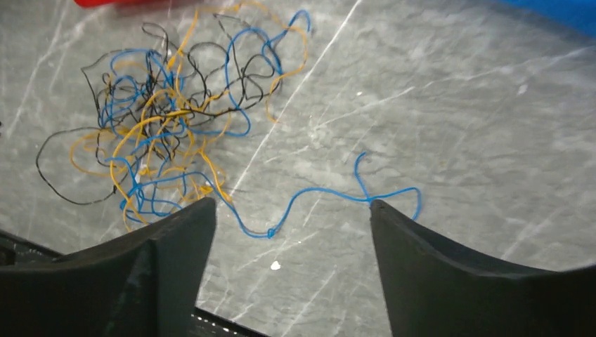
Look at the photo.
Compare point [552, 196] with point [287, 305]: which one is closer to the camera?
Point [552, 196] is nearer the lens.
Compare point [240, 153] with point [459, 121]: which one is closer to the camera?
Point [459, 121] is nearer the lens.
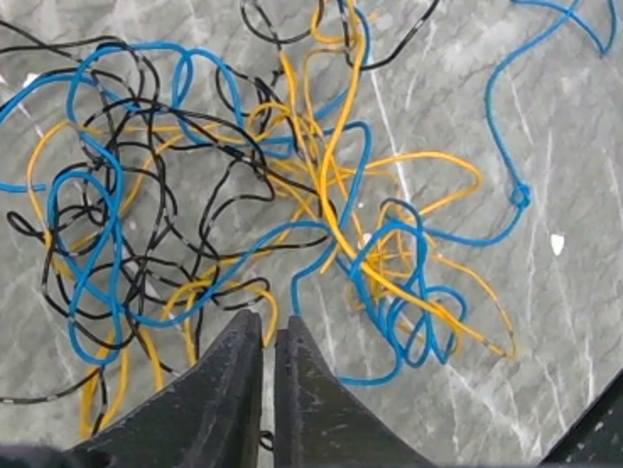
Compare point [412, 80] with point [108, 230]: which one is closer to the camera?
Point [108, 230] is nearer the lens.
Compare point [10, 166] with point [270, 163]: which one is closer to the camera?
Point [10, 166] is nearer the lens.
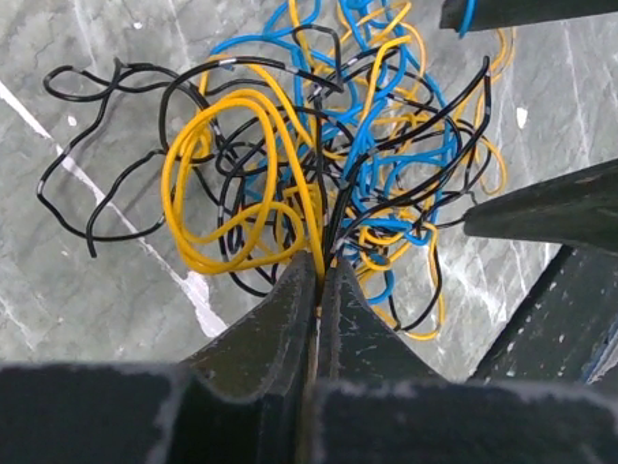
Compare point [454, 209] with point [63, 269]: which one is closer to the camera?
Point [63, 269] is nearer the lens.
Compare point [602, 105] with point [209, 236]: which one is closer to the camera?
Point [209, 236] is nearer the lens.
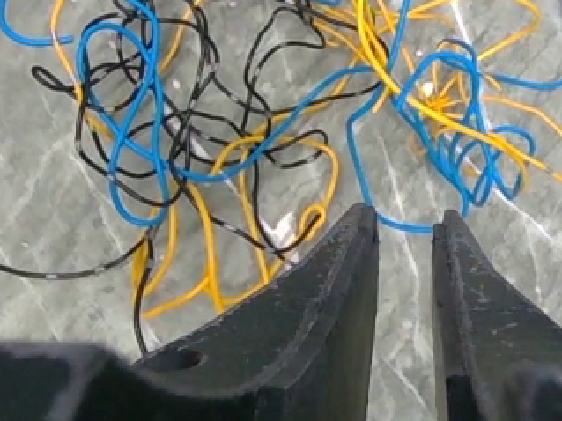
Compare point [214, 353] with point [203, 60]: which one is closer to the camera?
Point [214, 353] is nearer the lens.
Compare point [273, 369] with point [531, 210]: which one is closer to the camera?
Point [273, 369] is nearer the lens.
